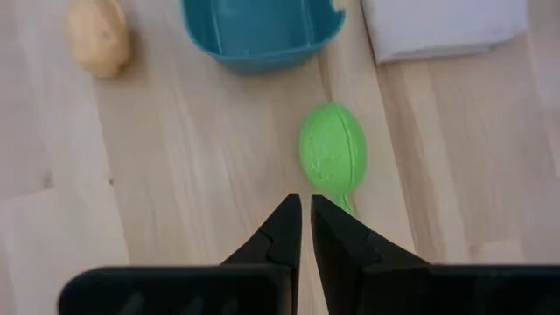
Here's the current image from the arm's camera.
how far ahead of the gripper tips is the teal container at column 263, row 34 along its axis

about 16.1 centimetres

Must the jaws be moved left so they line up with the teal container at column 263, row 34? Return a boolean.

true

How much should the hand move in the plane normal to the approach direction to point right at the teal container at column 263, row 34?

2.6 centimetres to the left; 7.4 centimetres up

